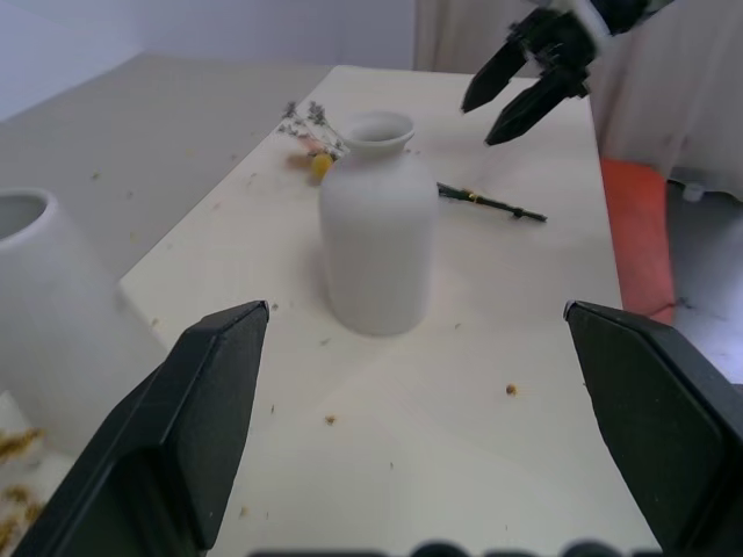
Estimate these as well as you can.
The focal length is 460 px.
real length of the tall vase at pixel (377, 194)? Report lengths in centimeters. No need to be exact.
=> The longest side of the tall vase at pixel (377, 194) is approximately 14 centimeters.
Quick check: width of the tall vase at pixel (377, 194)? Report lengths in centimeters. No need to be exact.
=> Measured across, the tall vase at pixel (377, 194) comes to 7 centimeters.
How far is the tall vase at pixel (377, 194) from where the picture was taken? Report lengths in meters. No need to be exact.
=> The z-distance from the camera to the tall vase at pixel (377, 194) is 0.25 meters.
